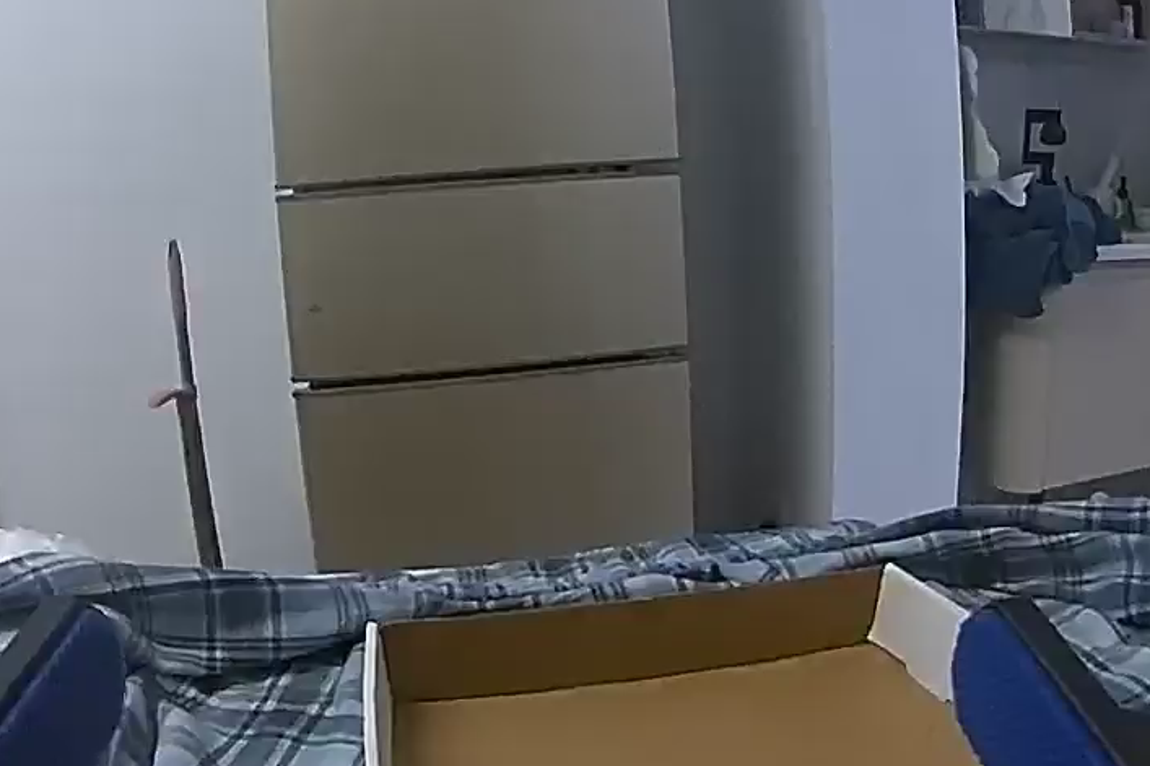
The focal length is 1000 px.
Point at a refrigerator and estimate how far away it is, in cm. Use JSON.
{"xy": [474, 100], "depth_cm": 124.9}
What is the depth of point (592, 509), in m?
1.34
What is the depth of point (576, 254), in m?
1.30
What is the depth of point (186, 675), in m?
0.43
